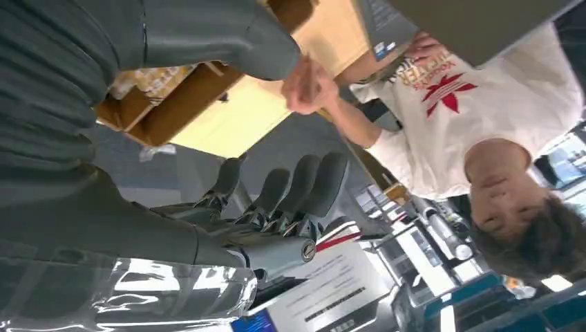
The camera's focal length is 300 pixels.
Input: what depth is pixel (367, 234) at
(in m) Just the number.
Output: 3.303
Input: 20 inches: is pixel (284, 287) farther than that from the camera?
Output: yep
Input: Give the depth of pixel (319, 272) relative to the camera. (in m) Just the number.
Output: 5.798
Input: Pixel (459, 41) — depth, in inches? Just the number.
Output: 10.2
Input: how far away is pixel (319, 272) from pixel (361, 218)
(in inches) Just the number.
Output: 109.7
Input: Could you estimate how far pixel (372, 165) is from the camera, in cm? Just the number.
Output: 261.7
